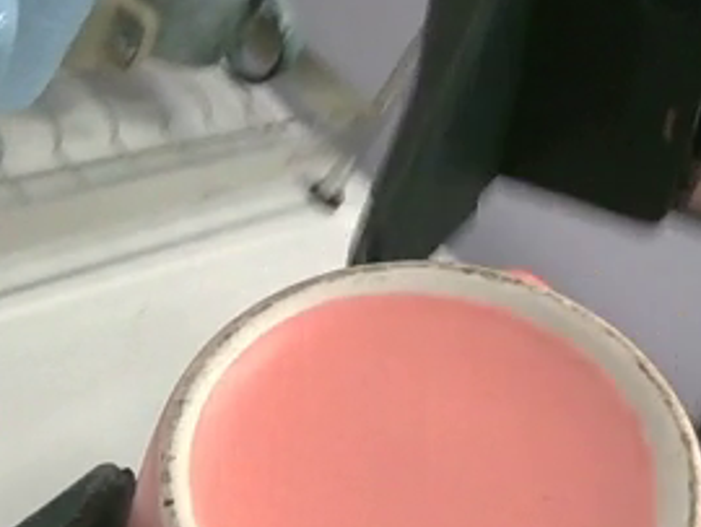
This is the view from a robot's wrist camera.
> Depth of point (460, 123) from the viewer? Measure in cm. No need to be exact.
Roughly 19 cm
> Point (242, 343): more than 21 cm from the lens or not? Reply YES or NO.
NO
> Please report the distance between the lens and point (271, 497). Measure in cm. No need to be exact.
Roughly 10 cm
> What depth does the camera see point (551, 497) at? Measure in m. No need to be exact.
Roughly 0.10 m
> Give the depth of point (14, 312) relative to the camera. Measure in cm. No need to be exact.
Roughly 47 cm
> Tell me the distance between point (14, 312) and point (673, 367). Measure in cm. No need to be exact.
Roughly 46 cm
